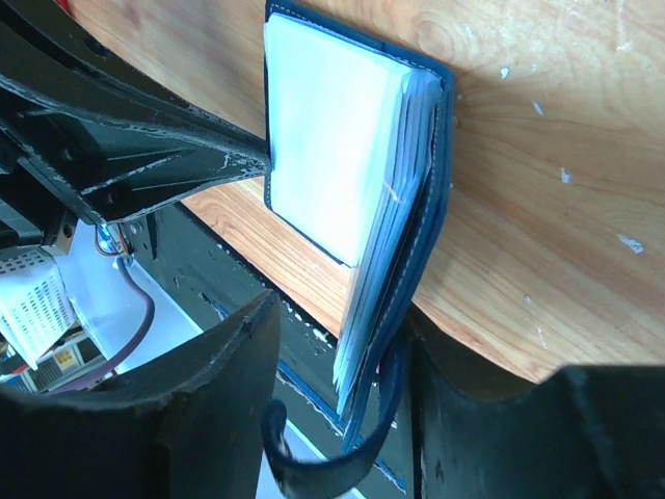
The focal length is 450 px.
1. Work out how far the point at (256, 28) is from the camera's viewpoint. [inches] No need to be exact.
8 in from the camera.
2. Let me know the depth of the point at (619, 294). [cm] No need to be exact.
Close to 13 cm.
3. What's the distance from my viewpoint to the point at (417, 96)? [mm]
Its depth is about 137 mm.
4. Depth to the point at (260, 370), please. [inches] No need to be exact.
About 4 in.
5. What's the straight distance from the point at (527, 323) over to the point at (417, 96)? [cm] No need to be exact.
Around 9 cm.
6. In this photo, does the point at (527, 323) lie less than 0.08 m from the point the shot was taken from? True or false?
False
